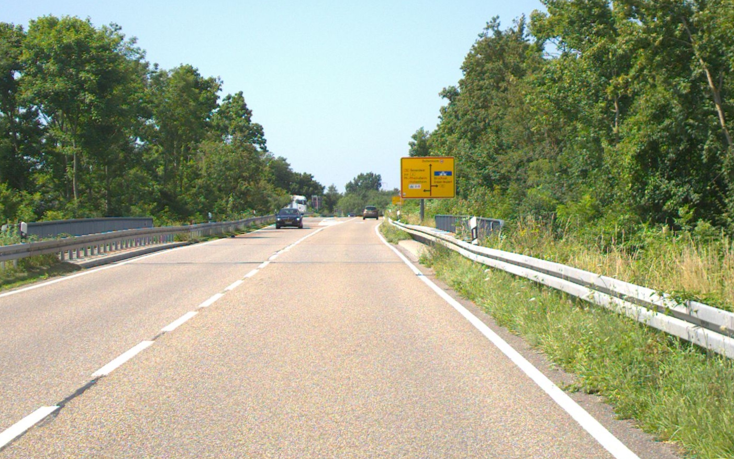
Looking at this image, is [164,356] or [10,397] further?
[164,356]

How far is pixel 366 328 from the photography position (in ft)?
69.8

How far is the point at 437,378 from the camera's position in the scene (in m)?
15.3

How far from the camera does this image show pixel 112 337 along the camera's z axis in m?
20.3

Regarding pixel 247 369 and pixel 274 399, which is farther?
pixel 247 369

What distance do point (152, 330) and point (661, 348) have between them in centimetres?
999

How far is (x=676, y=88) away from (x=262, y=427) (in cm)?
2853

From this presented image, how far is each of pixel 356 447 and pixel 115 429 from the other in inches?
71.2

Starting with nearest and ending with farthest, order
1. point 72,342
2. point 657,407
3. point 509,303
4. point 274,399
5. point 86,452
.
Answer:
point 86,452
point 657,407
point 274,399
point 72,342
point 509,303

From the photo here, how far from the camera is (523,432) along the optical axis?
12.0 meters

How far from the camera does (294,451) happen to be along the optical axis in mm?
10867

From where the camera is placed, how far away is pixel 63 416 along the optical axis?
41.5 ft

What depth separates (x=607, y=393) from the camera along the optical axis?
1406cm

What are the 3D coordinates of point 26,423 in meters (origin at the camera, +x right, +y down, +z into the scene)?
(-2.33, 1.31, 12.28)

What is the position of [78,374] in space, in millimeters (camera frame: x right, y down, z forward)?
(-2559, 1281, 15913)

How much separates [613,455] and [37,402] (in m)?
5.02

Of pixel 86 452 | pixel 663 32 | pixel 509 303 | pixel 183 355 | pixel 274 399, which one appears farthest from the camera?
pixel 663 32

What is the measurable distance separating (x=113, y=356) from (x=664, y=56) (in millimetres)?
20737

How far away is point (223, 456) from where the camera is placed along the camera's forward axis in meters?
10.7

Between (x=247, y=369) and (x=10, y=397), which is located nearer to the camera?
(x=10, y=397)

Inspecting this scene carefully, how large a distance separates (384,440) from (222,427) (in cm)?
126

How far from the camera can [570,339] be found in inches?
682

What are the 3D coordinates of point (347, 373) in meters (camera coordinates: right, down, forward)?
(-0.17, 1.26, 15.85)
